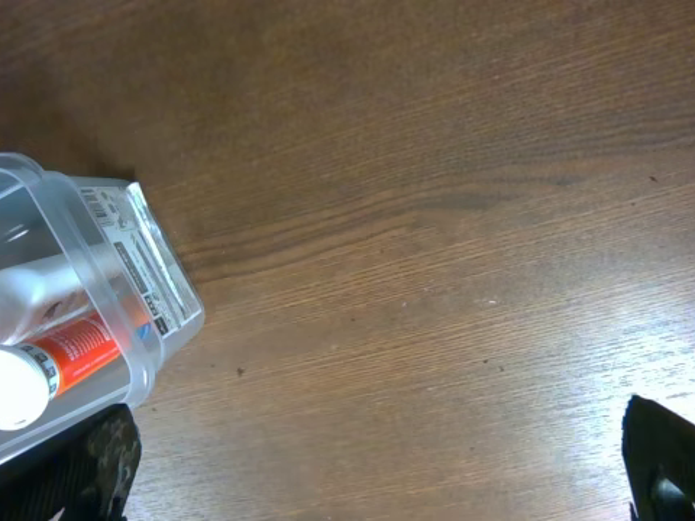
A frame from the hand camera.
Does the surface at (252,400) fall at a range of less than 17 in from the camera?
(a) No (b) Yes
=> b
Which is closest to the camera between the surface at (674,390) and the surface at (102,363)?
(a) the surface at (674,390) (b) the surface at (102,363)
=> b
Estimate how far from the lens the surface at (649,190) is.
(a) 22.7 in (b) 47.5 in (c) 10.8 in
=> c
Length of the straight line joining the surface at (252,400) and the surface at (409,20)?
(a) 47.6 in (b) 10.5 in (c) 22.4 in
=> b
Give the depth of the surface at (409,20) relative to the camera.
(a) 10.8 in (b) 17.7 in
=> a
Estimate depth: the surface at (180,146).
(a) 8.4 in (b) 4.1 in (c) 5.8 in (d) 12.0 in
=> d
